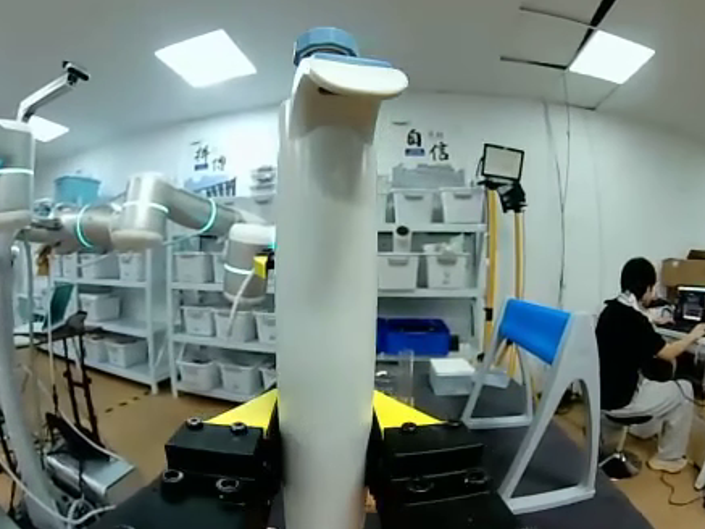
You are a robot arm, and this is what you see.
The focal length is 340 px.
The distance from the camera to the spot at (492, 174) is 1.89 m.
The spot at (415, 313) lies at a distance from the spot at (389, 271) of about 0.73 m.
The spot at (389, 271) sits 2.10 m from the camera.
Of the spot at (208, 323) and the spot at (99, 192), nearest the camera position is the spot at (208, 323).
